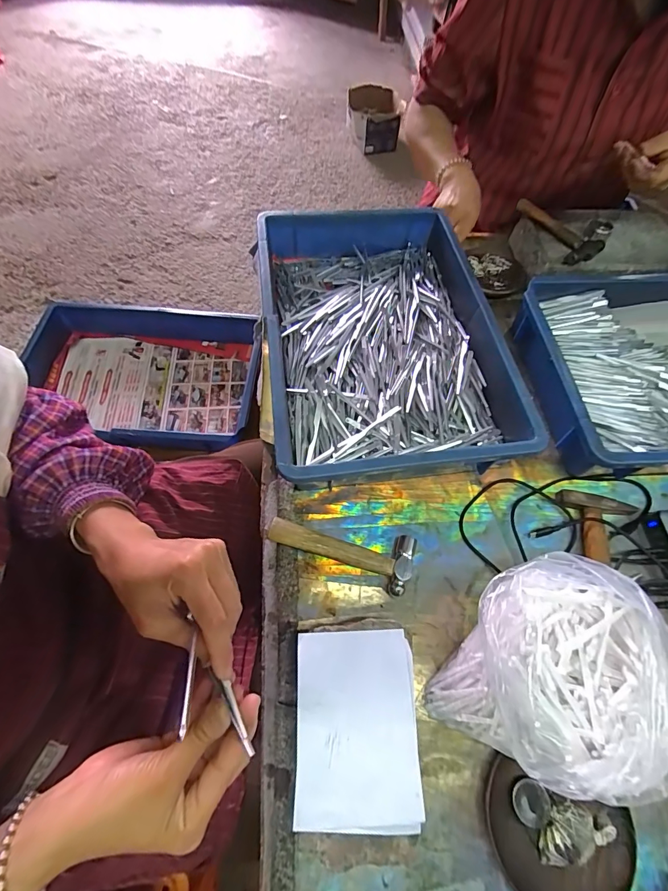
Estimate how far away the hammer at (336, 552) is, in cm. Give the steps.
Edge pixels: (274, 518), (410, 579)
True size across the line of sight ≈ 15.9 cm
Apparent size = √((410 - 274)² + (579 - 518)²) = 149 px
Focal length ≈ 390 px
Distance from the camera = focal length × true size / apparent size = 390 × 15.9 / 149 = 41.6 cm
